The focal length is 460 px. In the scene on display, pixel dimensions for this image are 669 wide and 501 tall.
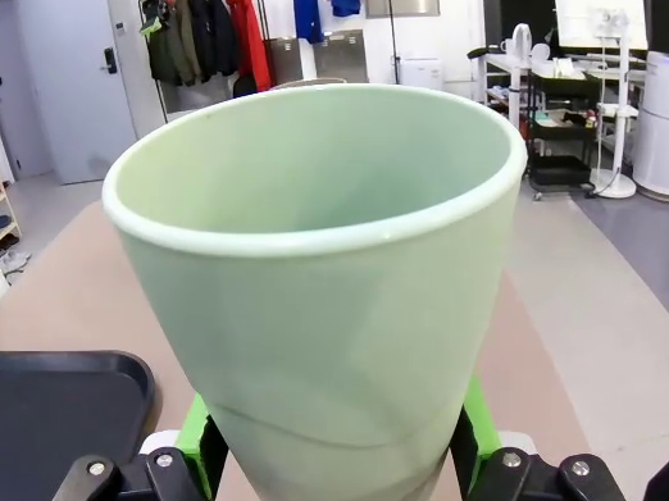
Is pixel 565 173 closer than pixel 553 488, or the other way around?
pixel 553 488

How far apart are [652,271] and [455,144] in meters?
2.12

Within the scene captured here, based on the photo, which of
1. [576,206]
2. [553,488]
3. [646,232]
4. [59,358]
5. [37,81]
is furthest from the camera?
[37,81]

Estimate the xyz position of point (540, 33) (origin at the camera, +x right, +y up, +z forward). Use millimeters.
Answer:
(1760, 1864, 3407)

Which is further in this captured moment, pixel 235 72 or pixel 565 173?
pixel 235 72

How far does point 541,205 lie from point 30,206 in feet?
12.72

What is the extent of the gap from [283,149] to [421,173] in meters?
0.04

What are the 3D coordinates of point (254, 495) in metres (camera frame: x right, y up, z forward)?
(-0.047, -0.145, 0.245)

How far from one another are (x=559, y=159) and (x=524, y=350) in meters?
2.56

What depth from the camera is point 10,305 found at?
1.515 ft

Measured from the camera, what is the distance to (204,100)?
3755mm

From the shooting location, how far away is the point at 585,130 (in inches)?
87.83

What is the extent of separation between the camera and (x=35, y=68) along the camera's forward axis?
3120mm

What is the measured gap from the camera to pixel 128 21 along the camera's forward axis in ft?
10.43

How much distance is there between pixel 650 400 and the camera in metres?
1.16

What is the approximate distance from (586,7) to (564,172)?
3.126 ft

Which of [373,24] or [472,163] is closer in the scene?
[472,163]

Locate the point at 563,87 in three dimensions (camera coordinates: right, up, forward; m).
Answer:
(1.211, 0.868, 2.150)

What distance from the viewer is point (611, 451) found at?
1.04m

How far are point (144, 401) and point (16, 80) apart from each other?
488.7cm

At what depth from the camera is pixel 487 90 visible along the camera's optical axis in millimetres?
2867

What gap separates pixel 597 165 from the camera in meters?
2.45

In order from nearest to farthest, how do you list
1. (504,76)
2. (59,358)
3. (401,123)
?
(401,123), (59,358), (504,76)
